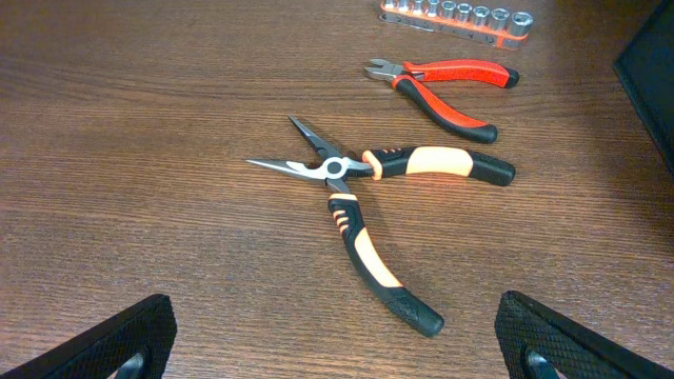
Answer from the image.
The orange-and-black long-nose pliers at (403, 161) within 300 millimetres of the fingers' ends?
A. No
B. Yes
B. Yes

